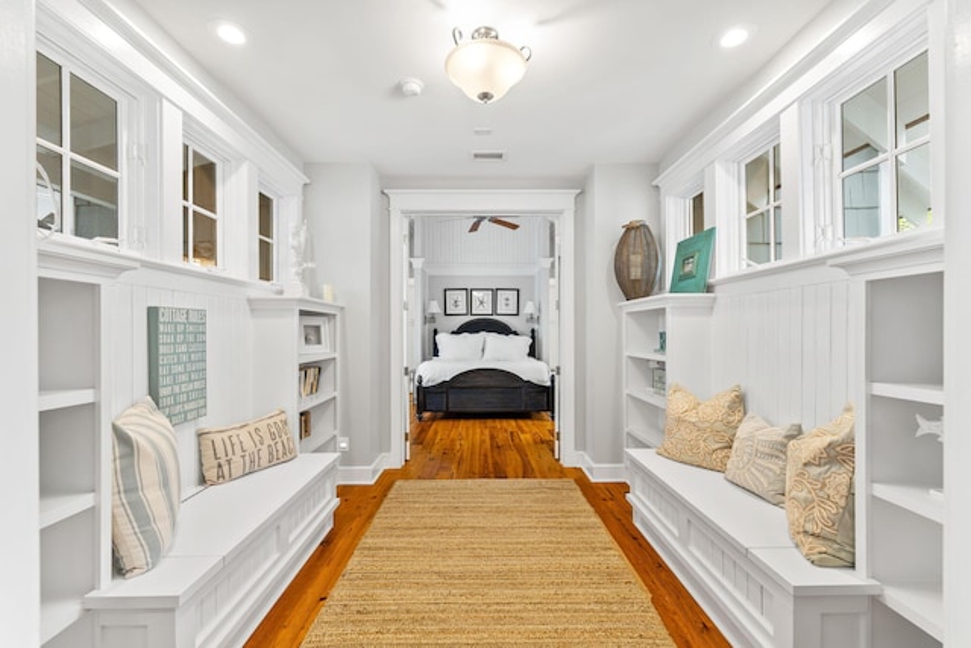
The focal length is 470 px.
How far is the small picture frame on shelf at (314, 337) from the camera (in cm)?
325.6
